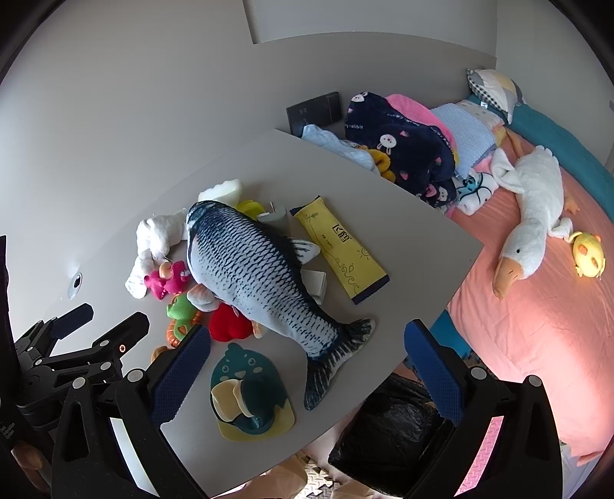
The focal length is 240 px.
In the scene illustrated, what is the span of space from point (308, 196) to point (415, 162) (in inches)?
10.77

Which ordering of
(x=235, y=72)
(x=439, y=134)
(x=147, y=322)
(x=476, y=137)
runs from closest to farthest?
1. (x=147, y=322)
2. (x=235, y=72)
3. (x=439, y=134)
4. (x=476, y=137)

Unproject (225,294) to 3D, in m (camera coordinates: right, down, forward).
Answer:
(-0.076, 0.034, 0.208)

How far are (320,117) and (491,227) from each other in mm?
619

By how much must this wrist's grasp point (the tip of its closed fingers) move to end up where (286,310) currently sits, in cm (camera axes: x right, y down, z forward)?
(-1.9, 1.0, 7.4)

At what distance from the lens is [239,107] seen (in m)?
0.415

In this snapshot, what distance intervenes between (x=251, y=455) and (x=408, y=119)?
67.8cm

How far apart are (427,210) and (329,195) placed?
145 millimetres

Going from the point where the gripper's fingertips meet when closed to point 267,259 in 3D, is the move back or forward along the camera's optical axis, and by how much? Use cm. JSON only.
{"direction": "forward", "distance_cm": 7.2}

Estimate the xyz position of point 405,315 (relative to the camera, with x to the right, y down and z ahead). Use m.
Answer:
(0.102, 0.060, 0.226)

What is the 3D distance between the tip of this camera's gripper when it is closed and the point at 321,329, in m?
0.074

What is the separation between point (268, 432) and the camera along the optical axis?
0.178m

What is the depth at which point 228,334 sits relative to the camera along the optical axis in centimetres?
22.2

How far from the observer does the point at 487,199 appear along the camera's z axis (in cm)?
61.1

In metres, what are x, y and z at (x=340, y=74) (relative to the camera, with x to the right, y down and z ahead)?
(0.091, -0.502, 0.497)

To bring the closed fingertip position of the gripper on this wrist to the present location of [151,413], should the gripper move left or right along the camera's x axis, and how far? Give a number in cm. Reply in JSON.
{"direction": "left", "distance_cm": 5.2}

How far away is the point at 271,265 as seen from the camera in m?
0.199

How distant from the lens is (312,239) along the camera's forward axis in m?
0.284

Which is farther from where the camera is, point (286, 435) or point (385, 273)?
point (385, 273)

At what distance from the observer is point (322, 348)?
0.639 feet

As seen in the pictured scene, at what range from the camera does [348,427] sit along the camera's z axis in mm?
580

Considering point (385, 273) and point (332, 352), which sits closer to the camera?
point (332, 352)

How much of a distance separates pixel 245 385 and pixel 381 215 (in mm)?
259

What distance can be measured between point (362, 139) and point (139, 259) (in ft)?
1.780

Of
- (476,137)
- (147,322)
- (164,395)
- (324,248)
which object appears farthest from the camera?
(476,137)

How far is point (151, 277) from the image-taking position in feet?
0.853

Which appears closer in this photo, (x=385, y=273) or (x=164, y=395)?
(x=164, y=395)
